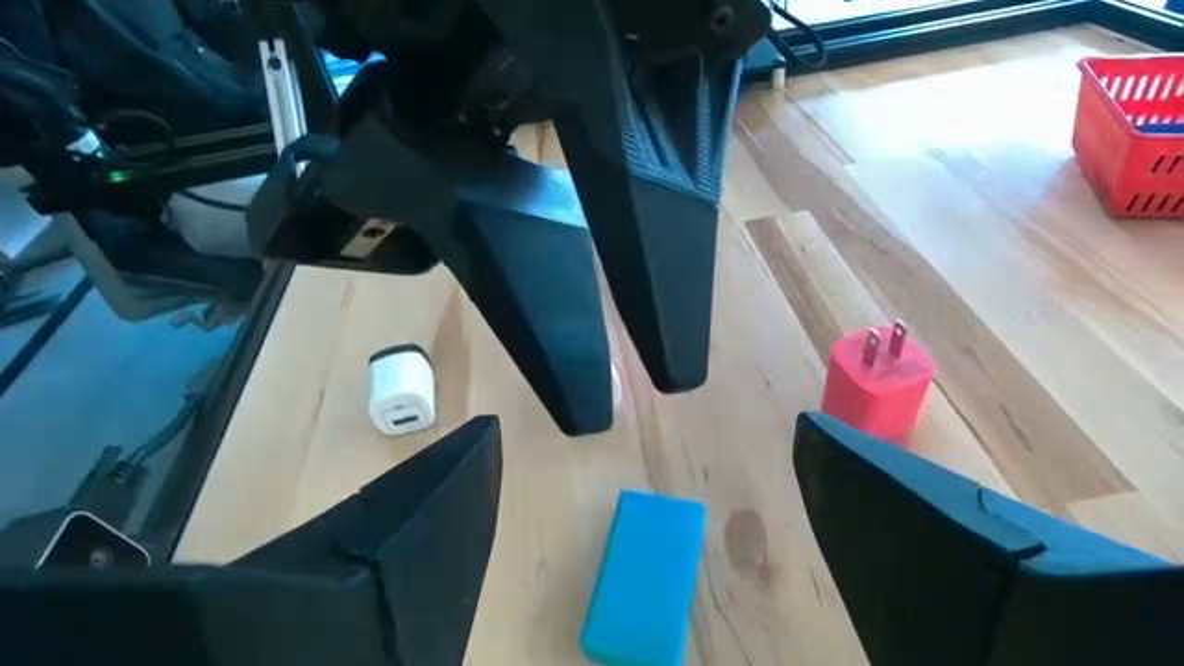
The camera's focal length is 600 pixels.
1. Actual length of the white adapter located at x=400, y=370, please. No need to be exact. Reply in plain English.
4 centimetres end to end.
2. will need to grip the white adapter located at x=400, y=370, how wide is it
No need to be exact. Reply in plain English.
I'd put it at 3 centimetres.
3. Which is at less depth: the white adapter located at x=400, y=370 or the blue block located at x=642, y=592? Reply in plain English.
That's the blue block.
